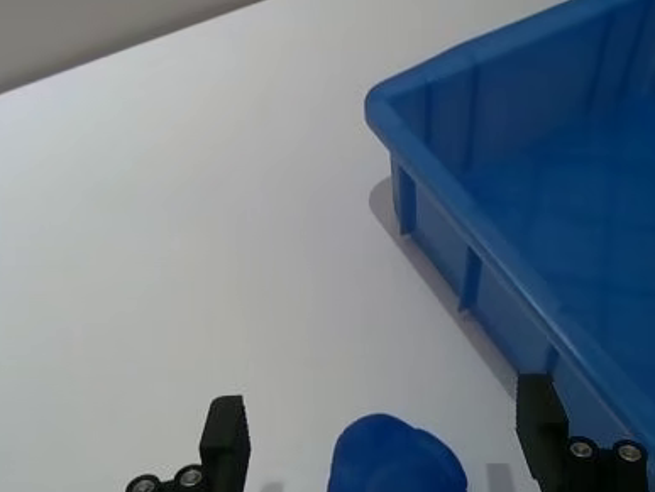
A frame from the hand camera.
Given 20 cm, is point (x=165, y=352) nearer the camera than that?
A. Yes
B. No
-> B
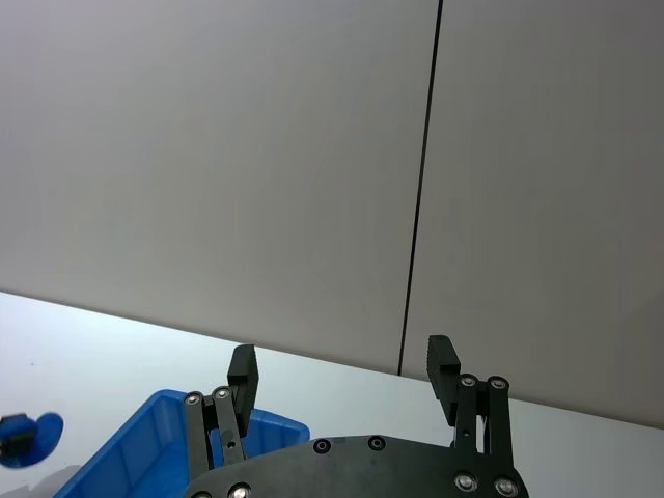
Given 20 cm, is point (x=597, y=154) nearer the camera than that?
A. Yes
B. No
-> B
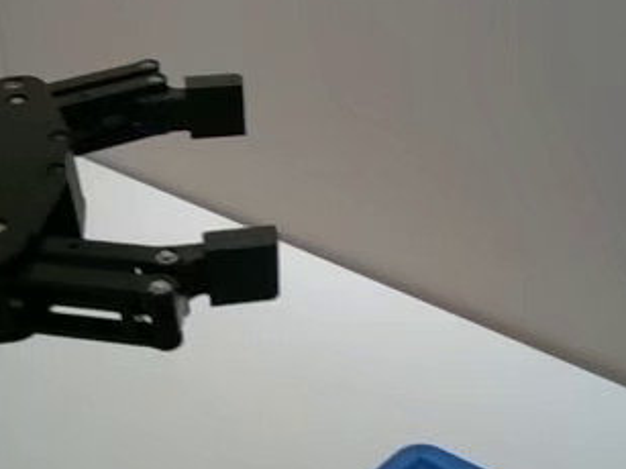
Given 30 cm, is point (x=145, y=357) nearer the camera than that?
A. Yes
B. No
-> B
